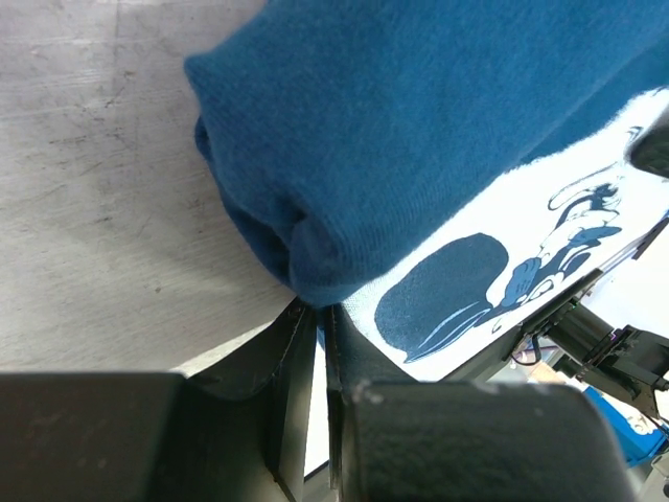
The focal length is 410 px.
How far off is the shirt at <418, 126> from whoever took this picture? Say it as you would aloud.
Nine centimetres.
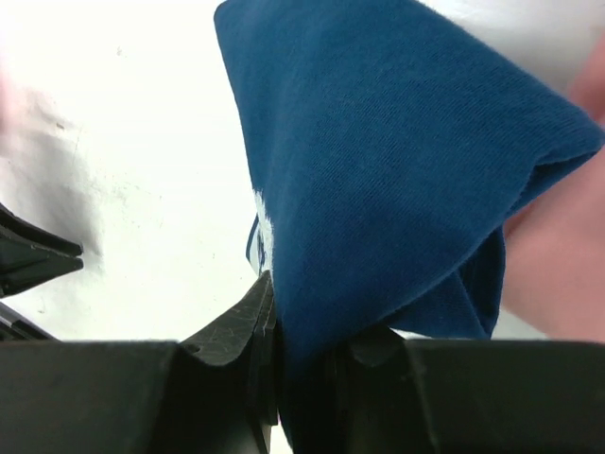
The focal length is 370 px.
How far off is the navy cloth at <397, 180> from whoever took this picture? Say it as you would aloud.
Eight centimetres.
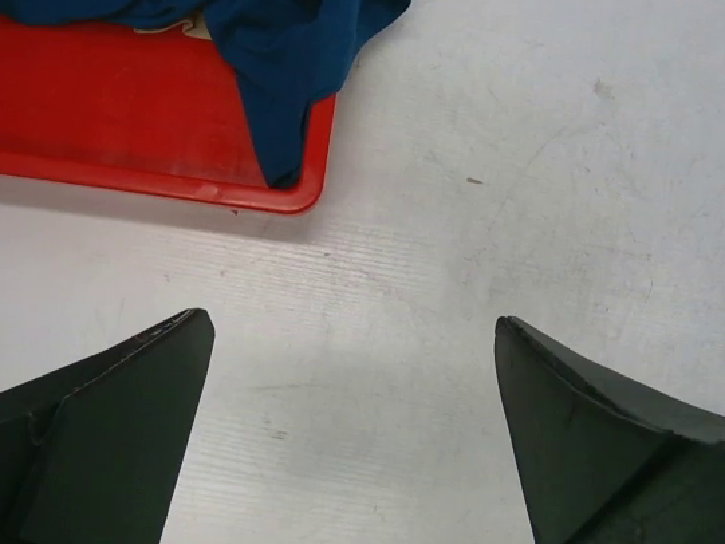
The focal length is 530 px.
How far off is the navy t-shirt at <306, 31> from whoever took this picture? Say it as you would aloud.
Thirty-three centimetres.
